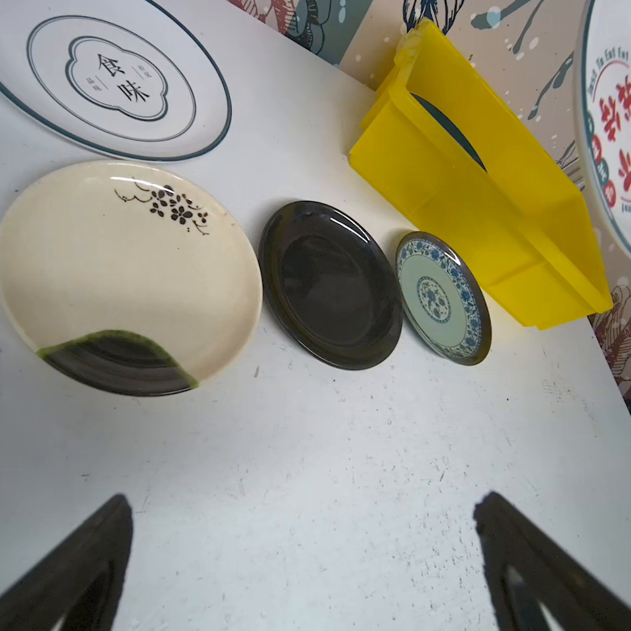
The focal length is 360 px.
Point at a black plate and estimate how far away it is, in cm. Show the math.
Location: (331, 290)
Edges: (280, 208), (380, 362)
Apparent size = √((380 − 280)² + (362 − 208)²) = 184 px
Real size ≈ 14.8 cm
Distance = focal length × real size ÷ apparent size = 360 × 14.8 ÷ 184 = 29.0 cm
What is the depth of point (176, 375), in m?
0.208
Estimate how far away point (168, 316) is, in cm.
23.1
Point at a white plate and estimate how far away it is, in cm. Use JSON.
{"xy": [107, 71], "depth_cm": 27.8}
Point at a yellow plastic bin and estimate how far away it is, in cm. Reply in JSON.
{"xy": [510, 215], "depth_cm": 37.4}
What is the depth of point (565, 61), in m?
0.560
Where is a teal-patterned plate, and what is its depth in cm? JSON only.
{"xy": [444, 298], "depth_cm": 41.0}
